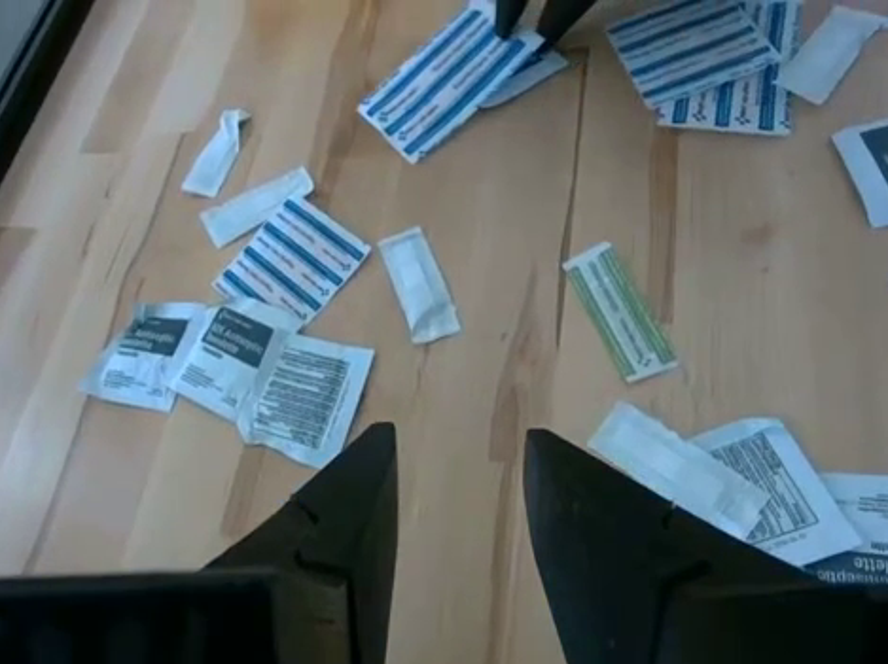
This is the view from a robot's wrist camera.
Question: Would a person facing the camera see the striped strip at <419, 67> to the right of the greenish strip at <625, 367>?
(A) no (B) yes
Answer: B

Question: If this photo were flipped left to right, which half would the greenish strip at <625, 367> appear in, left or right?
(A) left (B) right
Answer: A

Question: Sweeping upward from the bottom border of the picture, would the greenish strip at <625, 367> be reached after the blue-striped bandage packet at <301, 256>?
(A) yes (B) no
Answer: B

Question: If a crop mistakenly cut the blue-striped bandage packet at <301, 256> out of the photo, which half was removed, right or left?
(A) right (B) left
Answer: B

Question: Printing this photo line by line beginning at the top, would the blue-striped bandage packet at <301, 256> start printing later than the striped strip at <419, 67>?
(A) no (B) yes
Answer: B

